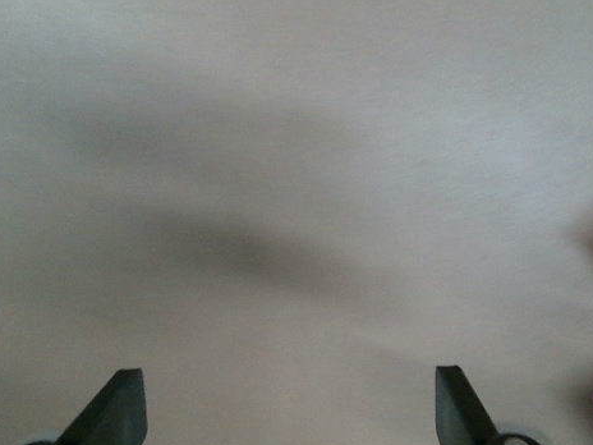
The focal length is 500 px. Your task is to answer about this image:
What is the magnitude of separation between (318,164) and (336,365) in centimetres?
11.0

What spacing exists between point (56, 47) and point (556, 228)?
0.28 meters

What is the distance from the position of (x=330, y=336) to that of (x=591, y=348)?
5.59 inches

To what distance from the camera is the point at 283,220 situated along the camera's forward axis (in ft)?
0.86

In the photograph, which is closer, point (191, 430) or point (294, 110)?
point (294, 110)

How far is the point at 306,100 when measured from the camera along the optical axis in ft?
0.82

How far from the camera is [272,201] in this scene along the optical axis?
0.26 metres

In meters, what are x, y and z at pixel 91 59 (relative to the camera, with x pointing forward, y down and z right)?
(0.256, -0.084, -0.106)

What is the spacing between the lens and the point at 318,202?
0.26 meters

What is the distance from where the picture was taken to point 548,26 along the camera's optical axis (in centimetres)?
23.6

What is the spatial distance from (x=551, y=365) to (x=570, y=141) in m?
0.12

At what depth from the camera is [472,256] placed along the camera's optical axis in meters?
0.26

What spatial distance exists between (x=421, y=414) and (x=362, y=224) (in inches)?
4.41

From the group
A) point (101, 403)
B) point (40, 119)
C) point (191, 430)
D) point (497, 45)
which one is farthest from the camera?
point (191, 430)

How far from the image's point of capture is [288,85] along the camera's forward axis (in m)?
0.25

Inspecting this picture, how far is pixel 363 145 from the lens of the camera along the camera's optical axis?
253 millimetres

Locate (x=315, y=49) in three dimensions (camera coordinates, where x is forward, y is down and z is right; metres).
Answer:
(0.247, -0.088, 0.009)

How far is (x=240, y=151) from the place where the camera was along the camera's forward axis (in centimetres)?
25.8

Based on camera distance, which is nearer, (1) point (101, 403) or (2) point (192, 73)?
(1) point (101, 403)

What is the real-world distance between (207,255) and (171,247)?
0.064 feet

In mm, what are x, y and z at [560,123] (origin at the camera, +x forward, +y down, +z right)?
(243, -51, 136)

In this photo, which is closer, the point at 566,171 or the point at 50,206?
the point at 566,171

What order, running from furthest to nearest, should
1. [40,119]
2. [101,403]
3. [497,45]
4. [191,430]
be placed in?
1. [191,430]
2. [40,119]
3. [497,45]
4. [101,403]
